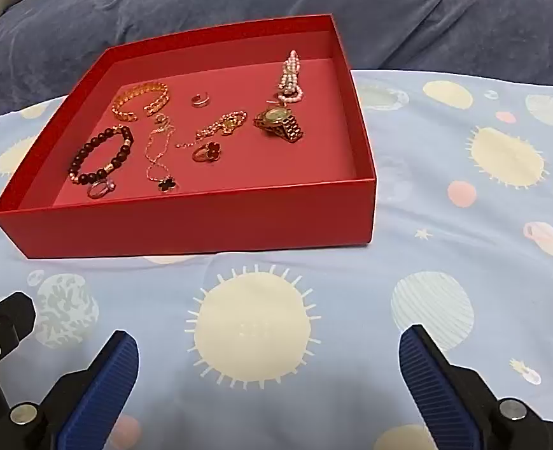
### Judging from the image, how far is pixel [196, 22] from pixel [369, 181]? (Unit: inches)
27.1 in

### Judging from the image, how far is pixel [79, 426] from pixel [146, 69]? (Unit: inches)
15.3 in

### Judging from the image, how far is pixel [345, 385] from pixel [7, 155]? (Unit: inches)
15.5 in

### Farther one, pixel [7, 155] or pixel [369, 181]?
pixel [7, 155]

